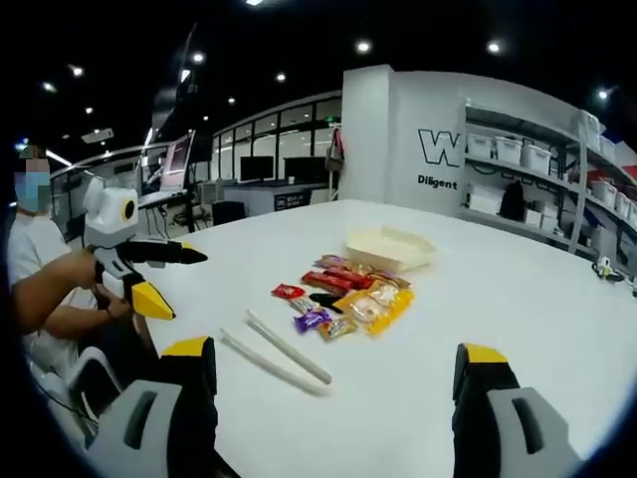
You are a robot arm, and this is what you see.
**Question:** Compute the depth of pixel (250, 234) in camera coordinates. Report lengths in inches. Format: JSON
**Answer:** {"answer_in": 23.0}

**Question:** between pixel (289, 390) and pixel (302, 119) which is further from camera
Format: JSON
**Answer:** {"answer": "pixel (302, 119)"}

**Question:** depth from camera for pixel (326, 195)
Report lengths in inches. Format: JSON
**Answer:** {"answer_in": 113.8}

**Question:** How much distance separates the camera from pixel (410, 335) (inches)? Format: JSON
**Answer:** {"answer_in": 9.1}

**Question:** If you measured from the camera, would pixel (324, 351) or pixel (338, 415) be closer? Format: JSON
**Answer:** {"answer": "pixel (338, 415)"}

**Question:** What is the distance between pixel (410, 335) and pixel (324, 351), measured point to point (inches)? Format: JSON
**Answer:** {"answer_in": 4.2}

